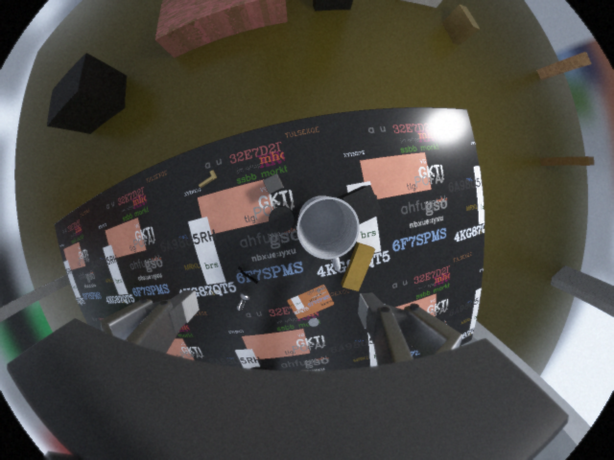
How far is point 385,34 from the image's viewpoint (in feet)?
3.150

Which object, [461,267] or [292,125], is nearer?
[292,125]

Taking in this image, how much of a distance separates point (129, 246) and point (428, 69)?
1799 millimetres

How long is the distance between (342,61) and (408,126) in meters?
1.019

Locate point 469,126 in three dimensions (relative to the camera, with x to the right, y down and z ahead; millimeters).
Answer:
(393, -249, 373)

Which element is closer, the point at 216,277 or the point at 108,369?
the point at 108,369

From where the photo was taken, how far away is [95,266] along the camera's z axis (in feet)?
1.373

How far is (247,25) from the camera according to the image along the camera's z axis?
2.912 feet

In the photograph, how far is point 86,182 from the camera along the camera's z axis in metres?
1.081

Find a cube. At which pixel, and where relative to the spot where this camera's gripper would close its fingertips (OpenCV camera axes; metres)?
[363, 202], offset (0.112, -0.087, 0.238)

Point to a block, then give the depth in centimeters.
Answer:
(272,184), 36.8 centimeters

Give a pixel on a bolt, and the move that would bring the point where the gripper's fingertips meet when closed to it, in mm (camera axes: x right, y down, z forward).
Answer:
[247, 275], offset (-103, 50, 304)

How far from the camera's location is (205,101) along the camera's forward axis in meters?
1.035

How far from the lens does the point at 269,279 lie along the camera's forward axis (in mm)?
427

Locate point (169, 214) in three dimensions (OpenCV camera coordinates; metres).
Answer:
(-0.297, -0.034, 0.399)

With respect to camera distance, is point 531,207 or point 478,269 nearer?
point 478,269

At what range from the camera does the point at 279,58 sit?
3.278 ft

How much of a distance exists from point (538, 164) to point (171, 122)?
306.2 cm

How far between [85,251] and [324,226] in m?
0.720

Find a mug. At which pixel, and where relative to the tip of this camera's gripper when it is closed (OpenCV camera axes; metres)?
[327,228], offset (0.057, -0.044, 0.295)

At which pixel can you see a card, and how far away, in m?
(311, 302), 0.437 m

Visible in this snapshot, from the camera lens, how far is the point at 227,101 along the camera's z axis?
1042 mm

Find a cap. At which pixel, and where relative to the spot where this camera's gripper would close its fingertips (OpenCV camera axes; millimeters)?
(281, 218), offset (-28, -61, 273)
